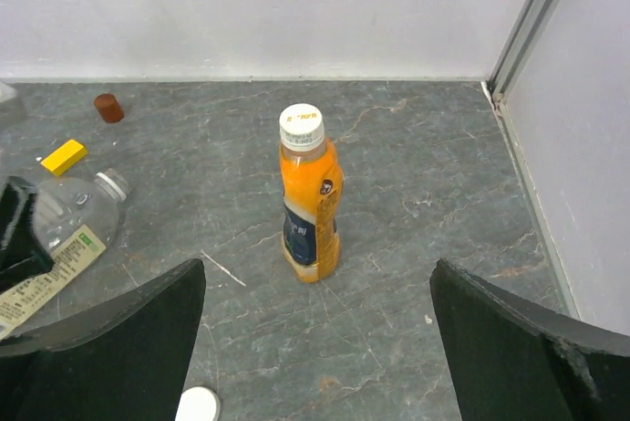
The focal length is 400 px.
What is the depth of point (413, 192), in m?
0.499
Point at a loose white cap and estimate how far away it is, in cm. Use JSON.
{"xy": [198, 410], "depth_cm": 35.8}
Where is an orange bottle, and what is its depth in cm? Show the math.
Position in the image: (309, 210)
Opposite edges: (284, 193), (341, 192)
Size in pixels = sqrt((341 - 284)**2 + (193 - 192)**2) = 57 px
Real size ~ 4.5 cm
Distance = focal length * real size / size in pixels = 400 * 4.5 / 57 = 31.6 cm
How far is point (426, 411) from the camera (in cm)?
37.0
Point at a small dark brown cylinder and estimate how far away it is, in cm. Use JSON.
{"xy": [108, 108], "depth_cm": 53.7}
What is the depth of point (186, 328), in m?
0.127
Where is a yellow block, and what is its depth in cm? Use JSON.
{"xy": [64, 156], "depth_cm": 50.7}
